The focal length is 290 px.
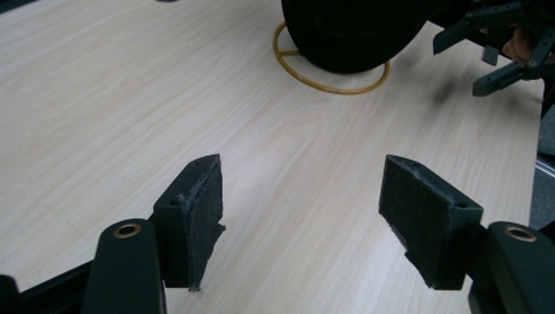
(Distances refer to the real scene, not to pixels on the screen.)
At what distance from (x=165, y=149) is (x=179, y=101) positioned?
63mm

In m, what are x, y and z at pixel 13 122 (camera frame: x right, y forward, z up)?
(-0.244, 0.261, 0.032)

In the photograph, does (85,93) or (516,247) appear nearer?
(516,247)

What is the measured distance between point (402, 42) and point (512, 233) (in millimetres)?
307

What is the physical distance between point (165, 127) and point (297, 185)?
0.466 ft

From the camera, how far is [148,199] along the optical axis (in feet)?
0.79

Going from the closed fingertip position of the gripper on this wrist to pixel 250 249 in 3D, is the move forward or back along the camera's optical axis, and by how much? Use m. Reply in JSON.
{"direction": "forward", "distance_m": 0.116}

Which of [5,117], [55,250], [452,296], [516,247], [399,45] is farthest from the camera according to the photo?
[399,45]

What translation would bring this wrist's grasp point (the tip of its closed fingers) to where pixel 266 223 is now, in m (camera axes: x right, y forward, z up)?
(-0.019, 0.130, -0.049)

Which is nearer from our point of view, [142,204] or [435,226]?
[435,226]

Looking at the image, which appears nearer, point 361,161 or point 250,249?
point 250,249

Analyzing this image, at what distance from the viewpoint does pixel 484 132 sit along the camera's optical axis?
347mm

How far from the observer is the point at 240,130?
0.29 metres

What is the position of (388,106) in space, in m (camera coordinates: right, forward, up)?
(0.135, 0.347, 0.062)

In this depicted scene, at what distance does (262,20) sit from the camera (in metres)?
0.41

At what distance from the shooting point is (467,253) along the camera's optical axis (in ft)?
0.23

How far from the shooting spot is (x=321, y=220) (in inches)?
9.93

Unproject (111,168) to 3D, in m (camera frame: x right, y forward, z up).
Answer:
(-0.147, 0.250, -0.010)

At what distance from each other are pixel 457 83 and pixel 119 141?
1.405 feet

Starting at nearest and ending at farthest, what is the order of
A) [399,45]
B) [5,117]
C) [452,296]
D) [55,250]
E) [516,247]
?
[516,247], [55,250], [452,296], [5,117], [399,45]

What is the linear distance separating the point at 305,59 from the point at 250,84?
0.09 metres

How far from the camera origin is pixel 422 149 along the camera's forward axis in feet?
1.03

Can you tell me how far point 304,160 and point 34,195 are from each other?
0.23 m

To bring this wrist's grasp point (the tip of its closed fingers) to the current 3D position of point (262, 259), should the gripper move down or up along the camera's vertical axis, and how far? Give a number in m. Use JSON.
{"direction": "down", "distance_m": 0.074}

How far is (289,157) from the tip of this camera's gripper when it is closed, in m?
0.17

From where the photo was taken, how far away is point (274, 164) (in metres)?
0.28

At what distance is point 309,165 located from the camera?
0.28 metres
